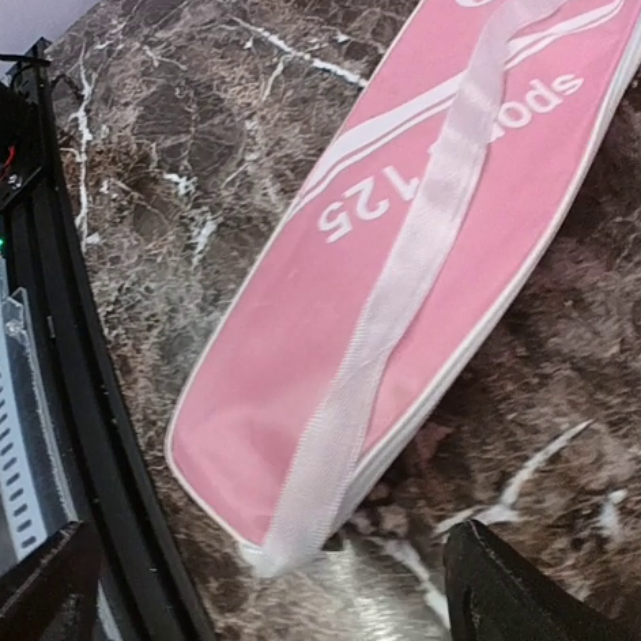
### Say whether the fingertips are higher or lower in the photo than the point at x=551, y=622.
higher

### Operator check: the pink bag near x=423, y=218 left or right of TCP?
right

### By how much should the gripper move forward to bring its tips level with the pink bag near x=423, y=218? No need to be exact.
about 9 cm

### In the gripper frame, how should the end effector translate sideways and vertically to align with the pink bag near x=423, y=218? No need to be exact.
5 cm to the right; 5 cm up

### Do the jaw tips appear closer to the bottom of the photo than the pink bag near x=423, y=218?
yep

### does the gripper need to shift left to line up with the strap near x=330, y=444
nope

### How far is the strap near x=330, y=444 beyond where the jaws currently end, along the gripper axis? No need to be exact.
about 5 cm

